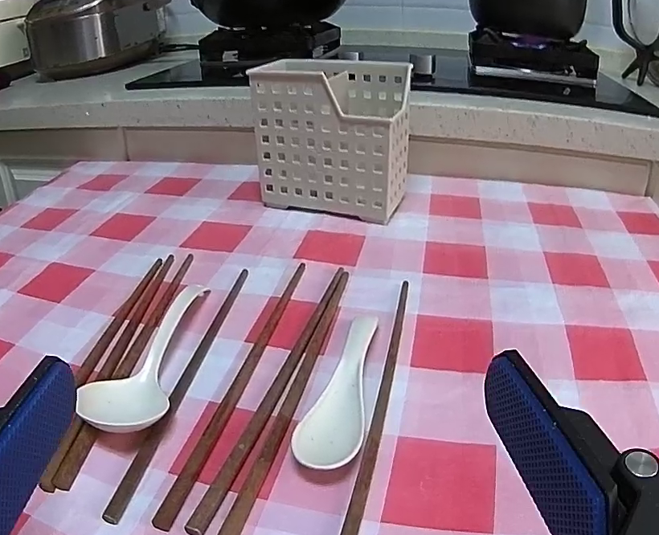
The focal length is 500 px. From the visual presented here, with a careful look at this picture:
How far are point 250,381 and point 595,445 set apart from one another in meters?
0.246

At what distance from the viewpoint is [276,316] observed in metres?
0.357

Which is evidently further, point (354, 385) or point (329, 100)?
point (329, 100)

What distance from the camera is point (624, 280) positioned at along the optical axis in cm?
38.6

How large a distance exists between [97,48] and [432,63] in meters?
0.675

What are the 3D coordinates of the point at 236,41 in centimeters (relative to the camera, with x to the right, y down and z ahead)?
(-15.4, -38.4, 77.2)

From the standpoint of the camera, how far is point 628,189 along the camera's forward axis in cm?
54.4

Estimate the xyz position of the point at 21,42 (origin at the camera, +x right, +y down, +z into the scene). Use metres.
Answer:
(-0.777, -0.564, 0.987)

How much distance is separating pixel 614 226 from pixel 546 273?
150 millimetres

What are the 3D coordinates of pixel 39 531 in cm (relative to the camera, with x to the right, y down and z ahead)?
(-14.2, 14.0, 19.6)

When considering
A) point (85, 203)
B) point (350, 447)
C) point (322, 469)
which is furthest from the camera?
point (85, 203)

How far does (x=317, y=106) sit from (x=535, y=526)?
385 mm

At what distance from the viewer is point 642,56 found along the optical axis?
754 millimetres

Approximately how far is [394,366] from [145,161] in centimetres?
52.6

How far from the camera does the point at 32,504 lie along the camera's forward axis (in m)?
0.209

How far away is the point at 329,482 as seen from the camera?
23.9cm

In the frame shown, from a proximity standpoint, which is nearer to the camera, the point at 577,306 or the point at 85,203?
the point at 577,306

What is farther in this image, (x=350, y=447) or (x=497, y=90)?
(x=497, y=90)

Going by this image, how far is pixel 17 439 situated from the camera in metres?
0.078

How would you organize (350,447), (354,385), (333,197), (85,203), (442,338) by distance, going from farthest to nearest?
1. (85,203)
2. (333,197)
3. (442,338)
4. (354,385)
5. (350,447)

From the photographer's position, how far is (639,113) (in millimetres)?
539

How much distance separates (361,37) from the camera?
1.038 metres

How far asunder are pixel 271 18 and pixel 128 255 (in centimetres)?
50.5
